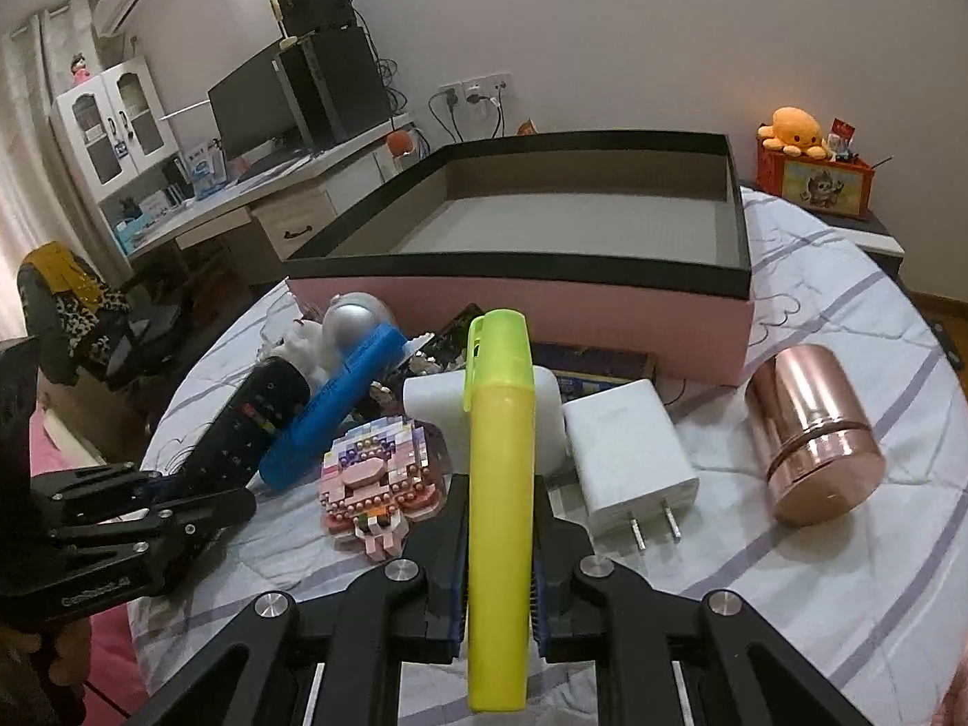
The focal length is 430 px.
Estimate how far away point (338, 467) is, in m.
0.164
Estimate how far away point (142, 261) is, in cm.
151.8
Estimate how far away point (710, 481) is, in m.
0.140
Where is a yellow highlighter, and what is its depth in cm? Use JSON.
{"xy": [500, 397], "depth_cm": 9.6}
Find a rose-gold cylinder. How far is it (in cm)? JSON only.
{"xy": [810, 428], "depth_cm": 10.6}
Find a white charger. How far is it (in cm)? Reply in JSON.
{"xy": [638, 474], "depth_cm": 13.1}
